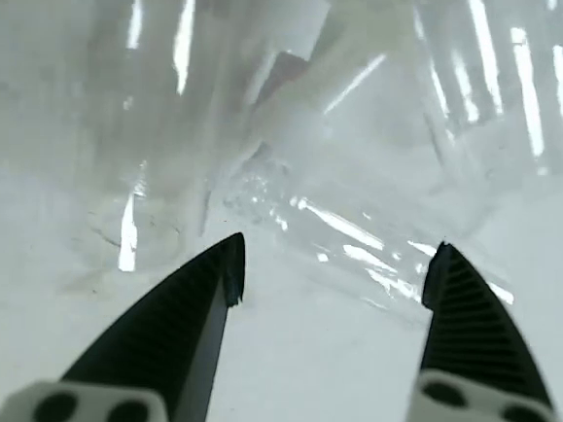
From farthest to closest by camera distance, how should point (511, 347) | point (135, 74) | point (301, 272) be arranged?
1. point (301, 272)
2. point (135, 74)
3. point (511, 347)

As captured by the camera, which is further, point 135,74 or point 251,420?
point 251,420

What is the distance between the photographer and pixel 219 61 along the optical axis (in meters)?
0.149

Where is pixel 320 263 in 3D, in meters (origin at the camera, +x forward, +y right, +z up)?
(0.200, 0.018, -0.024)

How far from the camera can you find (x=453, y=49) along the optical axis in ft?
0.519

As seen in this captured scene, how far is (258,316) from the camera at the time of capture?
21.0 cm

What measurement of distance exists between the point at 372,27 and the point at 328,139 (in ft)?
0.138

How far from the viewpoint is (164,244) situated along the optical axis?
0.182m

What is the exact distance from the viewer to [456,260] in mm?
119

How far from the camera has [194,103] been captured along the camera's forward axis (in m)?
0.156

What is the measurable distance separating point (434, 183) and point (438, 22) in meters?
0.064

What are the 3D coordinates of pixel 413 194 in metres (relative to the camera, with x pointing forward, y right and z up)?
(0.187, 0.056, 0.007)

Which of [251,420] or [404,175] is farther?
[251,420]

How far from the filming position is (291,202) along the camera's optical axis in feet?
0.596

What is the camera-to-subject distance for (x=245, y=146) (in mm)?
166

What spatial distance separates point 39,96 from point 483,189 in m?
0.176

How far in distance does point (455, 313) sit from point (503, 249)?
0.126m
